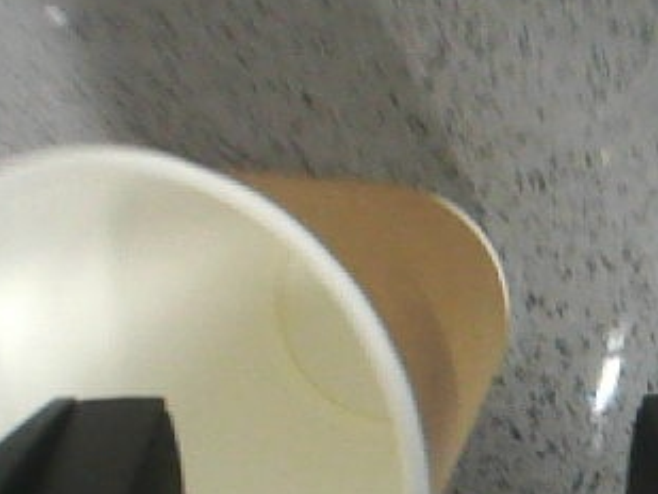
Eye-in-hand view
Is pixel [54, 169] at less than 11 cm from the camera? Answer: no
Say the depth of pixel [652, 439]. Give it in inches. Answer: It's roughly 3.9 in from the lens.
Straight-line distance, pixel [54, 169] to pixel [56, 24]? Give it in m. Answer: Just about 0.153 m.
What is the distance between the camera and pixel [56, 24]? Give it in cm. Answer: About 29.2 cm from the camera.
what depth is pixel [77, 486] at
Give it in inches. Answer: Close to 3.8 in.
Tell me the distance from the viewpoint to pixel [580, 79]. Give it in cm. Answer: 24.0 cm.
